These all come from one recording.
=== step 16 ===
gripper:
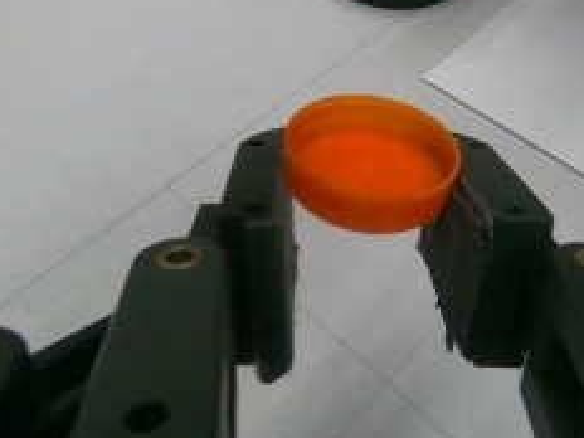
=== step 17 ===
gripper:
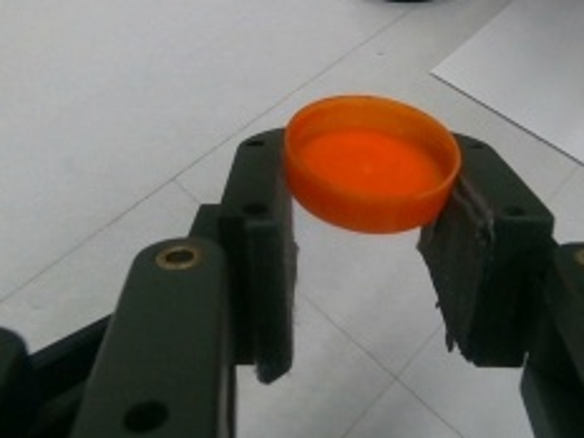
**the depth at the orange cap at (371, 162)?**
~102mm

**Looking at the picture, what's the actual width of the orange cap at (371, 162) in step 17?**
~31mm

